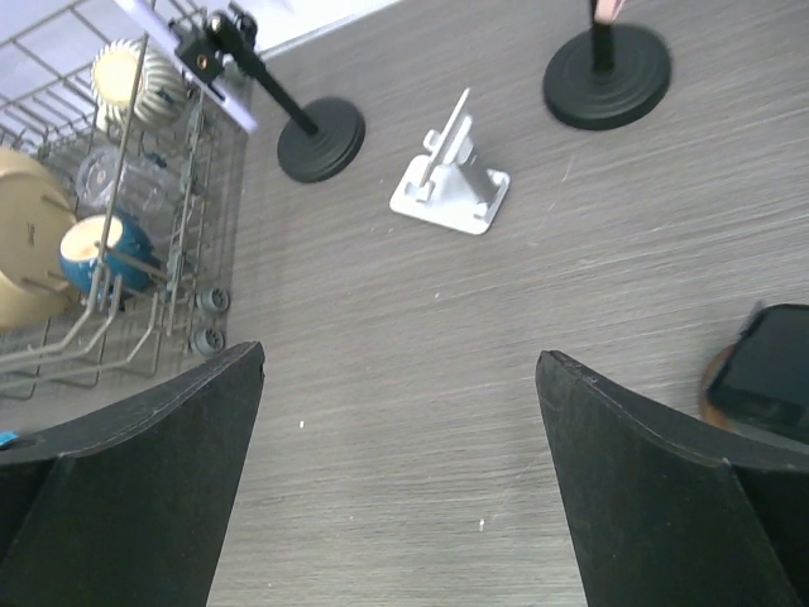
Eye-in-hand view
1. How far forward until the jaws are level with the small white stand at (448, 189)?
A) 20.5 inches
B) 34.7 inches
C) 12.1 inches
C
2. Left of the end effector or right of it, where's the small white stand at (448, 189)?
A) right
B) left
A
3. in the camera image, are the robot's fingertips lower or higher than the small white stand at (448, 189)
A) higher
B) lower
B
